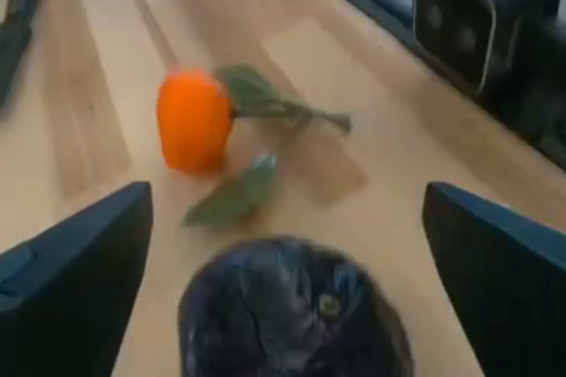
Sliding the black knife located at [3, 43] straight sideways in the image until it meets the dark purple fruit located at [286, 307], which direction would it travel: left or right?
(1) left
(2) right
2
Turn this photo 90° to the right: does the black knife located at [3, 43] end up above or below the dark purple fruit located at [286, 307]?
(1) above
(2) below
1
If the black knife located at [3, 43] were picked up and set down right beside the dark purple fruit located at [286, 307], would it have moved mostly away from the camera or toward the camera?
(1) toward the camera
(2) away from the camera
1
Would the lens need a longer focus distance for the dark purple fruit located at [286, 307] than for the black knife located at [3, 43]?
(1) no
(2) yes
1
